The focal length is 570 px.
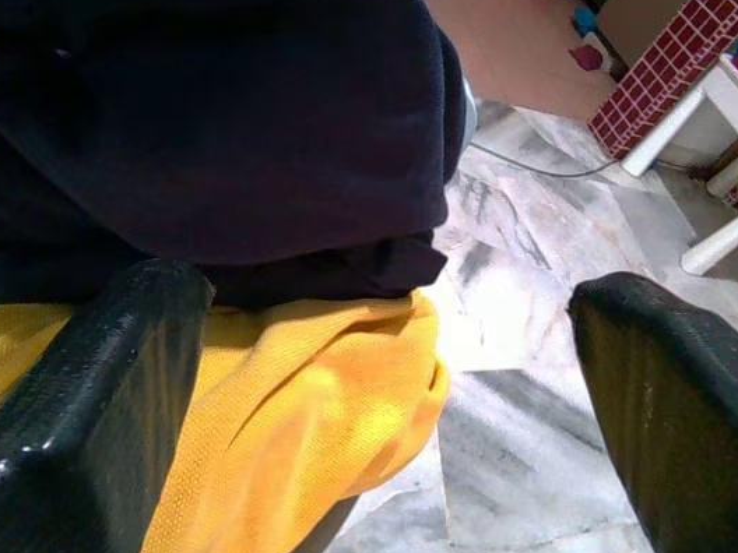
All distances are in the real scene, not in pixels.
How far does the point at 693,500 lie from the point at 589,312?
34 mm

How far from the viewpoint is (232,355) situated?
0.190 metres

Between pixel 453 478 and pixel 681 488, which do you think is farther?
pixel 453 478

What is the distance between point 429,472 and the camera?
3.037 ft

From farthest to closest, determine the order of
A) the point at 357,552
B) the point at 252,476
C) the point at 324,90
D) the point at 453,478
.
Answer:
the point at 453,478
the point at 357,552
the point at 252,476
the point at 324,90

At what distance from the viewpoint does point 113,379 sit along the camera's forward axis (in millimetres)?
63

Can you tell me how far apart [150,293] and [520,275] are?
1296 millimetres

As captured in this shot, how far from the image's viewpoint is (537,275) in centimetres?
133.9

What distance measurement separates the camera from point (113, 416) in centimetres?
6.3

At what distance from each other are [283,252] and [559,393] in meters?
1.076

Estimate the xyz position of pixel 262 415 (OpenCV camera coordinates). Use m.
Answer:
(-0.032, 0.041, 0.165)

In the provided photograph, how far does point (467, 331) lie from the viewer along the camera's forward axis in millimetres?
1149

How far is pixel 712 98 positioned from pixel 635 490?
182.9 centimetres

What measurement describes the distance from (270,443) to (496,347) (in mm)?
1030

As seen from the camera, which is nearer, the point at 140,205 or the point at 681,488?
the point at 681,488

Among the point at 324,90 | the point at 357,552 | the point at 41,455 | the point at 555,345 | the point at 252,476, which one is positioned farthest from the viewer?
the point at 555,345

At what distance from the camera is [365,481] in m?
0.198

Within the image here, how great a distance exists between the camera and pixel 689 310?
77 millimetres

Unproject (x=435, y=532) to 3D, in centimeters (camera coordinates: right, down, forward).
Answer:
(10.2, 39.8, 87.0)

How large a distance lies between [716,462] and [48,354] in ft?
0.262

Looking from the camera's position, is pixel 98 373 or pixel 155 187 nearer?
pixel 98 373

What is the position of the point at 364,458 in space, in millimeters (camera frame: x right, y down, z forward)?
(-2, 61, 187)

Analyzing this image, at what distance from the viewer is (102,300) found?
3.03 inches
